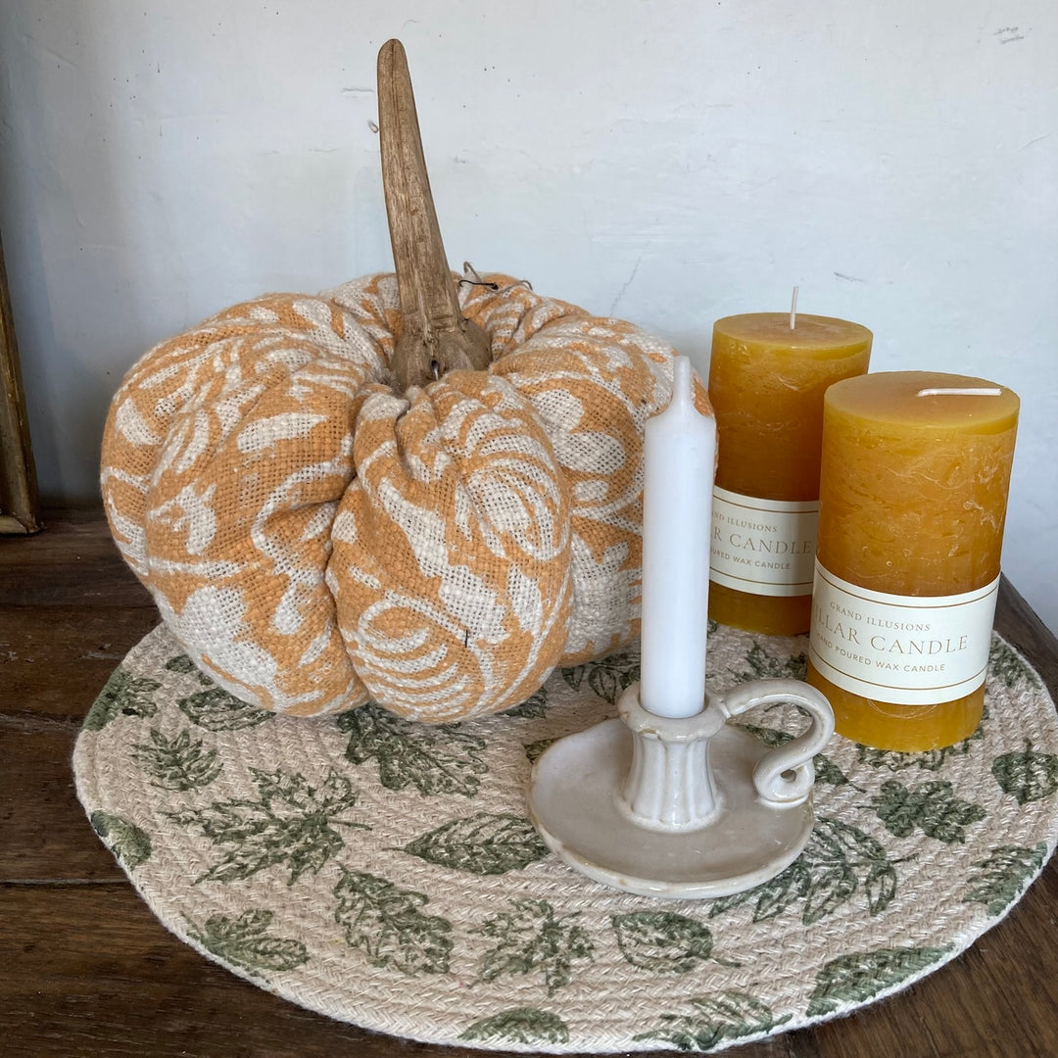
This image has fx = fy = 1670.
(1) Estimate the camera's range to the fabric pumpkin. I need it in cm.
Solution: 56.2
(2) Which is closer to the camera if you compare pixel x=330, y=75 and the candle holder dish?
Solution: candle holder dish
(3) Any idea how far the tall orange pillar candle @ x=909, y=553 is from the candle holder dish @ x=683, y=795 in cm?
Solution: 12.4
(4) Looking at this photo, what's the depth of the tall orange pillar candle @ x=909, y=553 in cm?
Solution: 60.1
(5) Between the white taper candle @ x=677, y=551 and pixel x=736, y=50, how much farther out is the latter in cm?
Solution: 24.2
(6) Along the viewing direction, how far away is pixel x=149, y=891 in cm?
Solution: 55.0
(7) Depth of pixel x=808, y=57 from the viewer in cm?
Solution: 78.6
